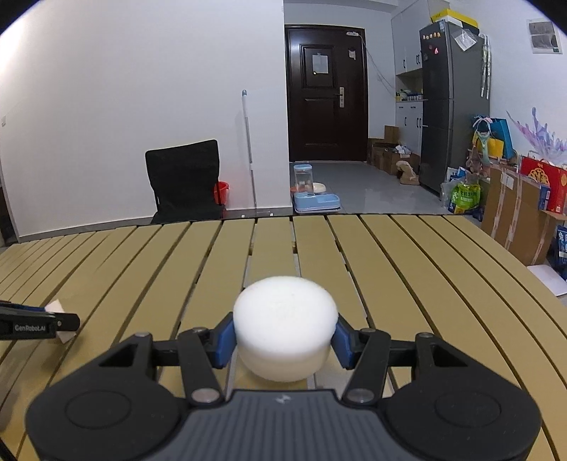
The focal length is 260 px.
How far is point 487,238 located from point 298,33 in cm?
398.6

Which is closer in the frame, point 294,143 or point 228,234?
point 228,234

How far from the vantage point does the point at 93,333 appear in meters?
0.21

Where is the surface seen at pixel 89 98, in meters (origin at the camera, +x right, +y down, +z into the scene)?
(-1.392, -1.128, 1.222)

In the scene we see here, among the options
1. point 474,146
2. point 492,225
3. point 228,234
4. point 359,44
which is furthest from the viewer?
point 359,44

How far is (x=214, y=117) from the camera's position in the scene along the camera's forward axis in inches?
54.95

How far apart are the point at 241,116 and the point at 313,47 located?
8.882 ft

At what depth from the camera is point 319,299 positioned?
122 millimetres

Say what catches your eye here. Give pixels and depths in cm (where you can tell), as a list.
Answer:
- round white foam puck [285, 328]: 11.0 cm
- table [408, 270]: 29.8 cm
- wedge [54, 306]

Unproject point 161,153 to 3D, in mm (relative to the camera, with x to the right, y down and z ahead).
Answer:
(-571, -476, 1049)

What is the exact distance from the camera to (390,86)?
10.228ft

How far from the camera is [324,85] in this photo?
10.432 feet

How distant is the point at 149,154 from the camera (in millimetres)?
1045

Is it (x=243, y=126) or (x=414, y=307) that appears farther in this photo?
(x=243, y=126)

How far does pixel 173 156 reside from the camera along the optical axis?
1058 mm

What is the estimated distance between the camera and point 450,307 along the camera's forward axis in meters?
0.23

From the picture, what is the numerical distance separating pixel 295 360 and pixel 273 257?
9.20 inches

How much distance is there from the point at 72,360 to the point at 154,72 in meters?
1.75
